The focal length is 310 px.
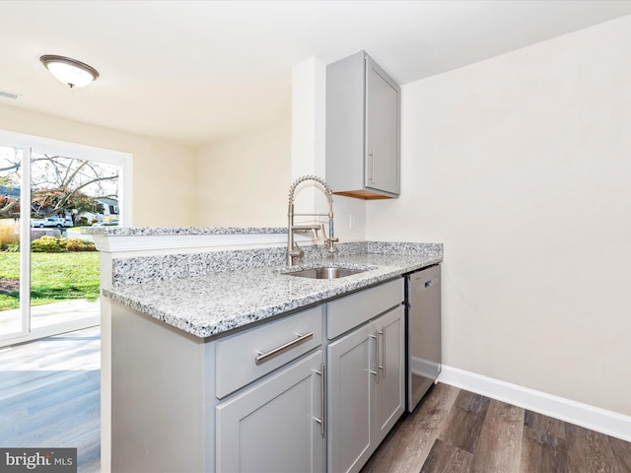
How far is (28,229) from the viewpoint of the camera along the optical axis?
3.17 metres

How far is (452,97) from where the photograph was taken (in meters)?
2.21

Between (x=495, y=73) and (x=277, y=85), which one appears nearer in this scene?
(x=495, y=73)

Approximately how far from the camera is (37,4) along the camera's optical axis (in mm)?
1664

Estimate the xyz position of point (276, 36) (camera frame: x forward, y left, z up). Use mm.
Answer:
(1891, 237, 1217)

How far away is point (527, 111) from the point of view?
191 centimetres

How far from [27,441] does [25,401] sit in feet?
1.67

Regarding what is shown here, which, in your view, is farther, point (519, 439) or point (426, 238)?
point (426, 238)

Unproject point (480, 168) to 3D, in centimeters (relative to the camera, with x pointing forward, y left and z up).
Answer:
(208, -111, 45)

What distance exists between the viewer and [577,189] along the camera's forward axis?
1763 millimetres

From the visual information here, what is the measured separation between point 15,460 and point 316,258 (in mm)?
1781

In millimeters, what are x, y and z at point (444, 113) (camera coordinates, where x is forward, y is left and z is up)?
(2240, -930, 887)

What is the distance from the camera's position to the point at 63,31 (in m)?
1.89

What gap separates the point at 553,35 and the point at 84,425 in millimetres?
3489

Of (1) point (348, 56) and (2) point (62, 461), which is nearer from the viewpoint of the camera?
(2) point (62, 461)

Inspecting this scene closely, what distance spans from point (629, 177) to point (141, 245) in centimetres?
238

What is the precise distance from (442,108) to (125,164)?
3.73 m

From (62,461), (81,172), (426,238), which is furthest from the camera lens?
(81,172)

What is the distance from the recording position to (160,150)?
14.0 feet

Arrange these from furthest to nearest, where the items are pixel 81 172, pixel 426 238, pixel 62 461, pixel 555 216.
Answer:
pixel 81 172 > pixel 426 238 > pixel 555 216 > pixel 62 461

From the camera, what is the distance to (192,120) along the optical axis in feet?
11.6

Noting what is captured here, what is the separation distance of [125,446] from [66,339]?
109 inches

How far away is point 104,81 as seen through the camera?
2.57 m
